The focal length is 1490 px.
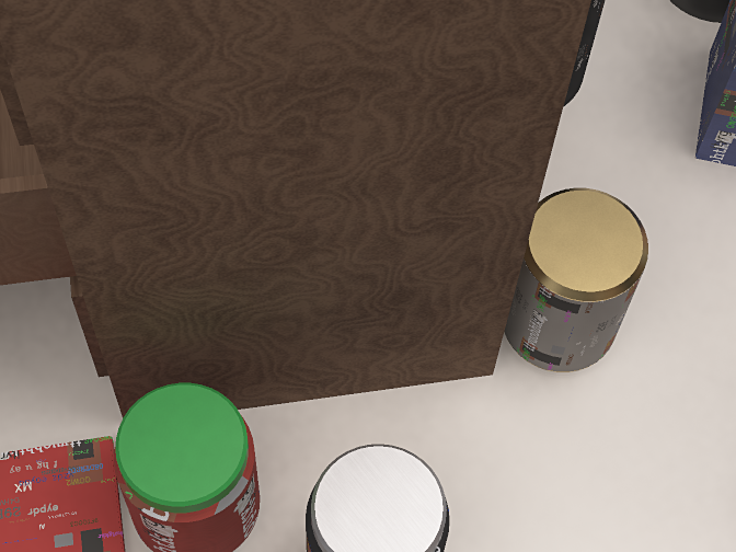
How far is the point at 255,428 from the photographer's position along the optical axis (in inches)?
35.78

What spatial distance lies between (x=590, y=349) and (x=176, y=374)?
0.250m

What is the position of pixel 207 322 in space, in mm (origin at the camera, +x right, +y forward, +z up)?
(-86, 798, -25)

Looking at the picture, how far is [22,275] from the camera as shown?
777 millimetres

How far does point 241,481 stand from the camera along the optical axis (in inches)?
31.51

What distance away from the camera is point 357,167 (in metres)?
0.677

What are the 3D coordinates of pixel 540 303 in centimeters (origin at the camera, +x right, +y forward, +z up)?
(10.0, 85.9, -1.6)

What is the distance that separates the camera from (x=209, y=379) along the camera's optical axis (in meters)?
0.866

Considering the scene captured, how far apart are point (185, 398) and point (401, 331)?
130 mm

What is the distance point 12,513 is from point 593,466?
346 mm

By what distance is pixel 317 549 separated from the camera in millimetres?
766

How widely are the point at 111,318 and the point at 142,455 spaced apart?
0.246ft

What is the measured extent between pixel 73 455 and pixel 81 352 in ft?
0.236

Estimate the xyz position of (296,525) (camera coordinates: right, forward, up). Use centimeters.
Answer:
(-4.2, 88.2, -14.7)

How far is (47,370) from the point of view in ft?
3.026

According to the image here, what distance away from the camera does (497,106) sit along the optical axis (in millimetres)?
650

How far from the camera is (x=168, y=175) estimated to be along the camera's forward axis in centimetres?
65.9

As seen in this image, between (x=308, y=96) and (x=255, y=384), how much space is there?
0.988 ft
